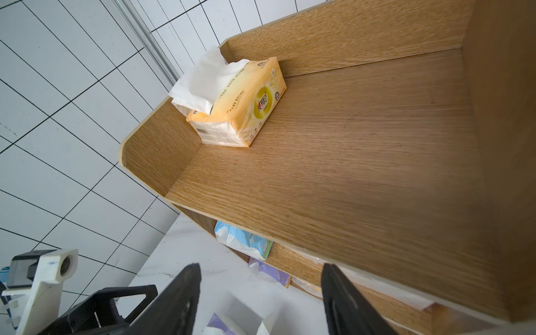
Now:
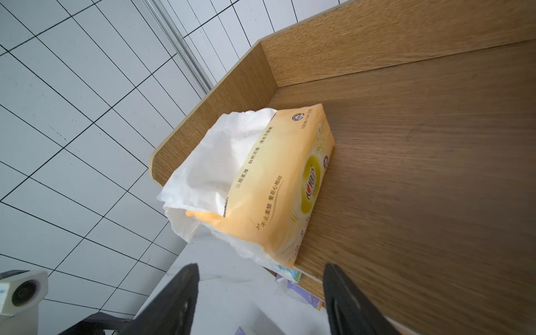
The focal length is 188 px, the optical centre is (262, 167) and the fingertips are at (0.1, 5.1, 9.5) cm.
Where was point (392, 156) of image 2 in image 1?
[333, 140]
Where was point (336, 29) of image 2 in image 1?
[293, 34]
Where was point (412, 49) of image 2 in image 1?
[352, 55]
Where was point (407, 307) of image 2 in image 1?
[335, 246]
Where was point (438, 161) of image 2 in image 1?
[364, 142]
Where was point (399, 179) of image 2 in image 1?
[337, 156]
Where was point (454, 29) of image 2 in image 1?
[380, 41]
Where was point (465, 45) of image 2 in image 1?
[388, 54]
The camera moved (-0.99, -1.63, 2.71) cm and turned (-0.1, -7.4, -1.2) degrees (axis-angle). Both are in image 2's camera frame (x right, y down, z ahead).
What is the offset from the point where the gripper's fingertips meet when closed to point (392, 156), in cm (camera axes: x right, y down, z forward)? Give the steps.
Same point in image 1: (333, 140)
Lens distortion: small
Without the rotation = (333, 140) rotated by (0.1, 7.4, 1.2) degrees = (363, 140)
Parallax in x = 363 - 392 = -29 px
Pixels from centre = 363 - 262 = 101 px
Depth = (focal length * move right - pixels from centre * move ahead) / parallax = (188 * (-0.99) - 101 * 2.71) / (-29) = (-186.12 - 273.71) / (-29) = -459.83 / (-29) = 15.9 cm
Right of the camera ~ 11.1 cm
Down from the camera ~ -0.8 cm
From the fingertips = (right, down, depth) - fingertips = (11.1, -0.8, 15.9) - (0.1, 5.1, 9.5) = (11.0, -5.9, 6.4) cm
Would the fingertips close on that exact spot? no
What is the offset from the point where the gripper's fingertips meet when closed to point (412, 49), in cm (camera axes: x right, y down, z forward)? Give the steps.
Same point in image 1: (352, 55)
Lens distortion: small
Without the rotation = (352, 55) rotated by (0.1, 7.4, 1.2) degrees = (387, 48)
Parallax in x = 387 - 412 = -25 px
Pixels from centre = 387 - 262 = 125 px
Depth = (focal length * move right - pixels from centre * move ahead) / parallax = (188 * (-0.99) - 125 * 2.71) / (-25) = (-186.12 - 338.75) / (-25) = -524.87 / (-25) = 21.0 cm
Right of the camera ~ 16.9 cm
Down from the camera ~ -12.4 cm
From the fingertips = (right, down, depth) - fingertips = (16.9, -12.4, 21.0) - (0.1, 5.1, 9.5) = (16.8, -17.5, 11.5) cm
Would the fingertips close on that exact spot? no
